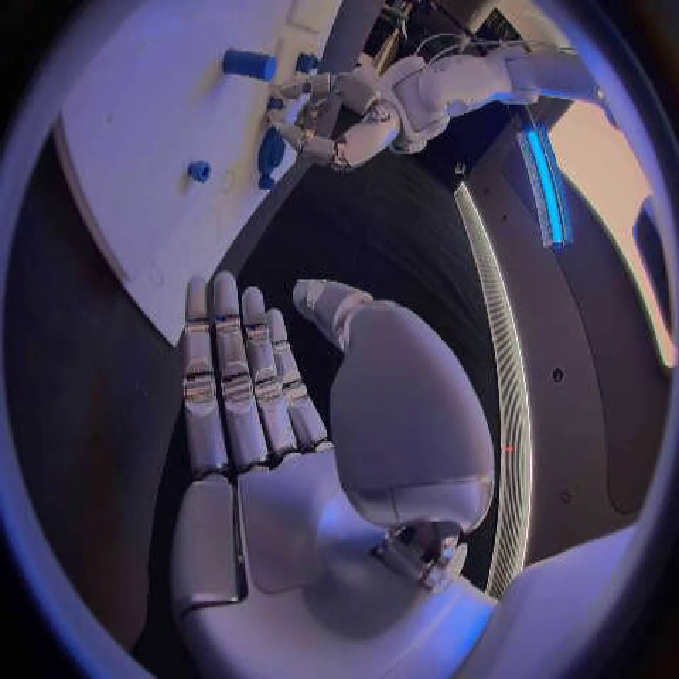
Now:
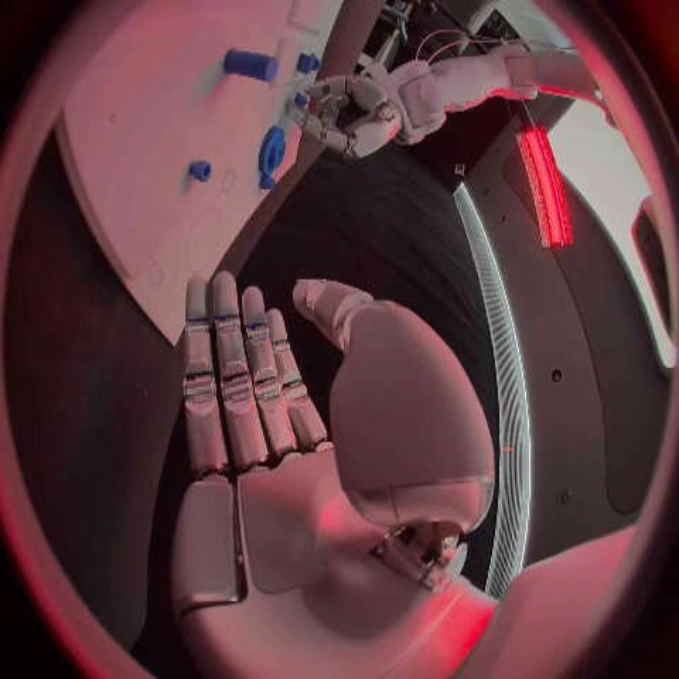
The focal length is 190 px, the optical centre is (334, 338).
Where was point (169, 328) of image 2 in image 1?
[168, 329]
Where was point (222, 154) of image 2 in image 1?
[222, 155]
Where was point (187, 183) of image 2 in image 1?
[186, 183]
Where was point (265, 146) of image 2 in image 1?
[264, 146]
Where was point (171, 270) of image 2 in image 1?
[171, 271]
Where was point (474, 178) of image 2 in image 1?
[474, 178]
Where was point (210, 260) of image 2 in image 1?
[210, 261]
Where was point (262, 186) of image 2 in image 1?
[262, 186]
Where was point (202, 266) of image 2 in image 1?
[202, 267]
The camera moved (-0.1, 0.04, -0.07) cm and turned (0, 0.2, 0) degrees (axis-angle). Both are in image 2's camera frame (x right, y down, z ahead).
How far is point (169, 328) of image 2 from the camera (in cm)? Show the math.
In image 1: (168, 329)
Lens distortion: too large to triangulate
Estimated depth ≈ 16.0 cm
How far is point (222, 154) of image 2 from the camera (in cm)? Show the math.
In image 1: (222, 155)
Lens distortion: too large to triangulate
Estimated depth ≈ 13.6 cm
